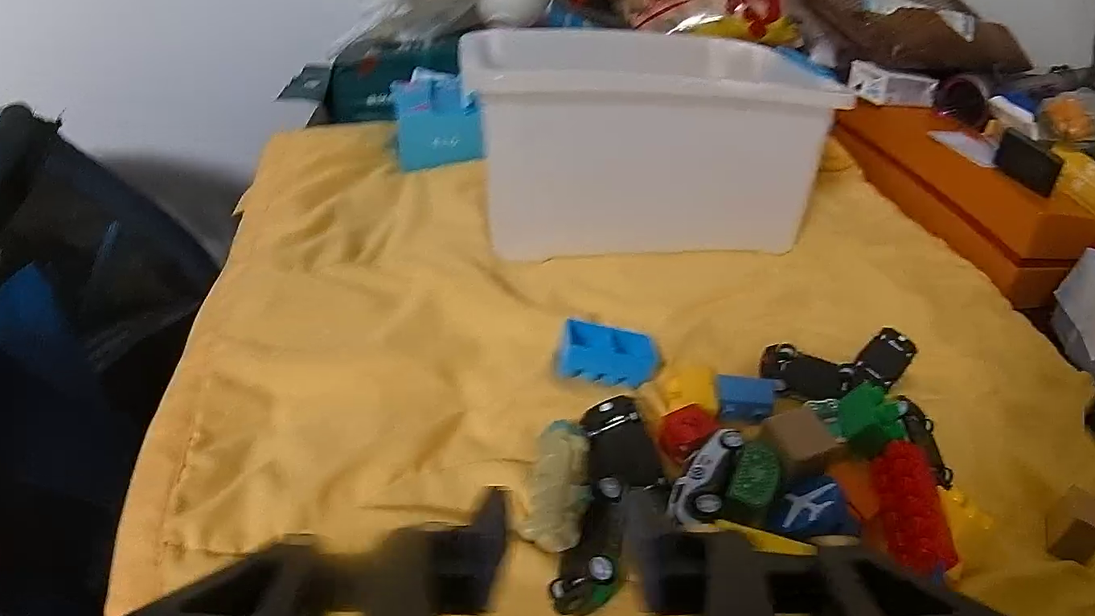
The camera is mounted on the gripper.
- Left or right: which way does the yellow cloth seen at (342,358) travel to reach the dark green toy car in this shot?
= right
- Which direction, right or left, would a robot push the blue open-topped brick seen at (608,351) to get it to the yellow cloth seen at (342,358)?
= left
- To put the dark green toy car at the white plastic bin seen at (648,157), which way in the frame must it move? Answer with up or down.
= up
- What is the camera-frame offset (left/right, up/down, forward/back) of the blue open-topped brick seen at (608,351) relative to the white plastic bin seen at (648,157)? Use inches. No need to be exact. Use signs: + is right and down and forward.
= [-1, 5, -2]
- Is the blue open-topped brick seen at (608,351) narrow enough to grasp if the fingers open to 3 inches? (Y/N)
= Y
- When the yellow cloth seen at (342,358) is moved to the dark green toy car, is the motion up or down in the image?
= down
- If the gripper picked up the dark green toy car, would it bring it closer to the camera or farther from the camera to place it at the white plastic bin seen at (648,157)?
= farther
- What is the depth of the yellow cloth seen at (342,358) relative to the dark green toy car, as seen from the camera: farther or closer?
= farther
